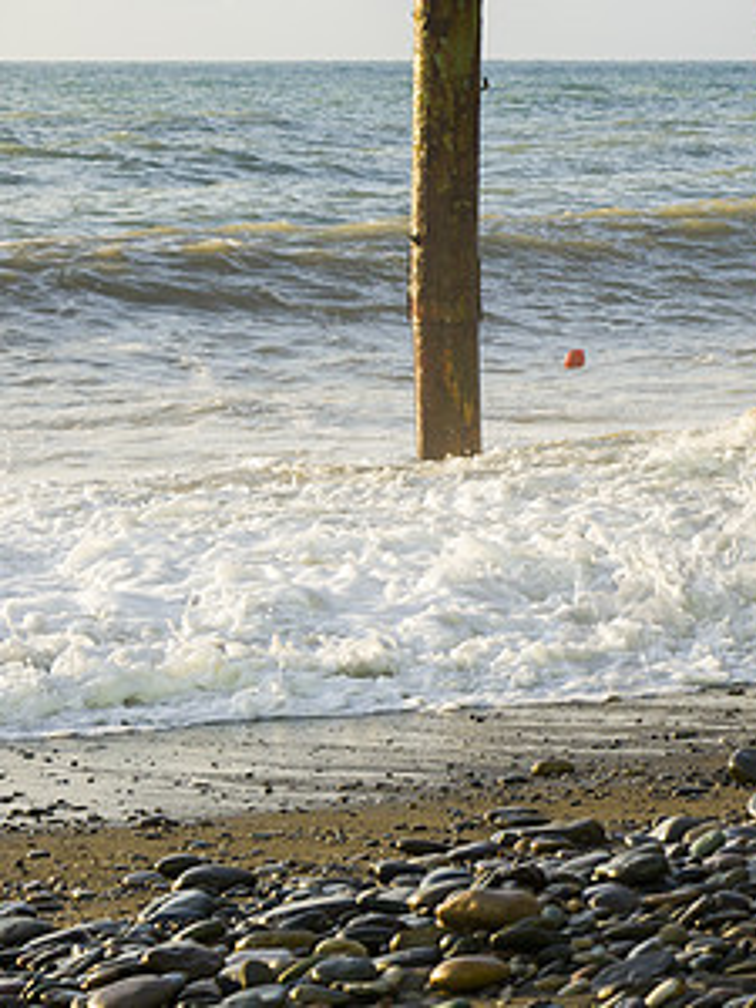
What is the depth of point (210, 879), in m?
8.859
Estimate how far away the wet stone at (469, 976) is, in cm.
753.5
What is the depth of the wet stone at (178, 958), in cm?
774.6
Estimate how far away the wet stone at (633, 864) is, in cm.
853.9
